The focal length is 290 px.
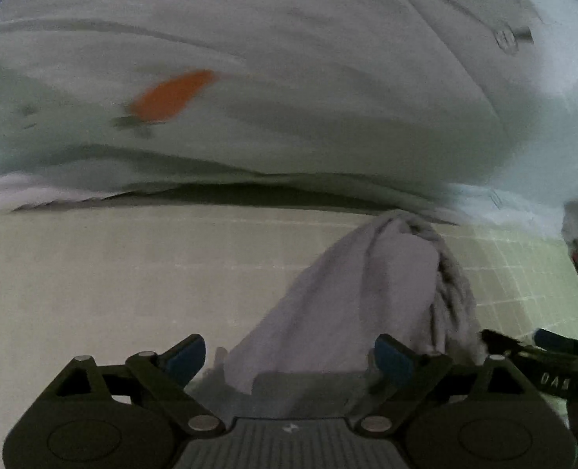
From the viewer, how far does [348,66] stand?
17.3cm

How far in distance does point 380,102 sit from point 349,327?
0.535ft

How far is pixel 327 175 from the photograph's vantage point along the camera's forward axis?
0.838ft

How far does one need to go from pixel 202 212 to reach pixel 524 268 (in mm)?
379

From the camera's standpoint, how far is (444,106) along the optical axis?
20.2 cm

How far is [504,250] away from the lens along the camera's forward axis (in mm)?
294

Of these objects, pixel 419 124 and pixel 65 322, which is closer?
pixel 65 322

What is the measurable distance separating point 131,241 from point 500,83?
337 millimetres

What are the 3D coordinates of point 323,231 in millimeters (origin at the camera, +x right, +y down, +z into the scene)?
(29, -2, 244)

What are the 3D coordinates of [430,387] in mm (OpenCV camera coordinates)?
(41, 43, 68)

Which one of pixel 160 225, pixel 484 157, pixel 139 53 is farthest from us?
pixel 484 157

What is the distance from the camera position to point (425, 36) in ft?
0.517

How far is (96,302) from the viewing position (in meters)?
0.162

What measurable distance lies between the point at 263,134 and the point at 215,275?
10.9 cm

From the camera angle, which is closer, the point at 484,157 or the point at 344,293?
the point at 344,293

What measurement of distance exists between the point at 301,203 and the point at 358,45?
0.146m

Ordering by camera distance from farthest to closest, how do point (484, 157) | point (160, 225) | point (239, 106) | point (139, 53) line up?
point (484, 157)
point (160, 225)
point (239, 106)
point (139, 53)

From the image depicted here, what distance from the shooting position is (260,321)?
178 mm

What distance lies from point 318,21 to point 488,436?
0.210 metres

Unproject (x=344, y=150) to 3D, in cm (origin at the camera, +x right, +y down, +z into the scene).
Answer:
(4.6, -7.1, 23.5)

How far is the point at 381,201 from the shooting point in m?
0.277

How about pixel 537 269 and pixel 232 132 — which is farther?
pixel 537 269

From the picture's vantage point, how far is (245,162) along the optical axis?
238 mm
